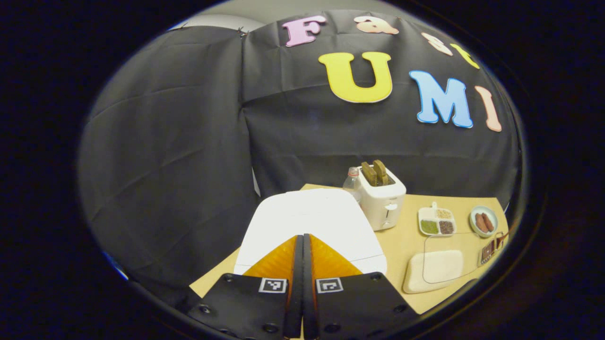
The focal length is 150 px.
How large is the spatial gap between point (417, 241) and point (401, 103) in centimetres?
64.5

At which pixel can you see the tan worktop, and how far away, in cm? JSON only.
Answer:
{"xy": [401, 245], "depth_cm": 34.3}

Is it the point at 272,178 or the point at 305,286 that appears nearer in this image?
the point at 305,286

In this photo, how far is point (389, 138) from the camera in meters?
0.622

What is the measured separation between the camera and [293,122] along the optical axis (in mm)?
752

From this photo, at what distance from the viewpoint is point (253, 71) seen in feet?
2.248

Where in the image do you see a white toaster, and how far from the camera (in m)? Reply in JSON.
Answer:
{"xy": [381, 194], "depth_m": 0.389}

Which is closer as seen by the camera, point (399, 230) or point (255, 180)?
point (399, 230)

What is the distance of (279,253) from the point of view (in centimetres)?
10.9

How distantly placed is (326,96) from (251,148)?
0.580 metres

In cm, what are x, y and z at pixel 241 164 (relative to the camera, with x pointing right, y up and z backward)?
(-36.0, 6.1, -82.5)

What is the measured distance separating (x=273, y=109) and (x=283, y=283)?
0.848 meters

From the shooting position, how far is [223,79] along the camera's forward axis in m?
0.628

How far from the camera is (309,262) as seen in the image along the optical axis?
3.67 inches

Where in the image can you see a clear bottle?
[350,182]

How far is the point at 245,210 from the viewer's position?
0.851m

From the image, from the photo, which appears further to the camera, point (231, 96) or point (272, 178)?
point (272, 178)

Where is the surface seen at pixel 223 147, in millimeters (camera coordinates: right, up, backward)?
(-429, 157, -720)

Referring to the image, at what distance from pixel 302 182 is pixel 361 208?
0.501 meters

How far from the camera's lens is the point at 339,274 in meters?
0.077
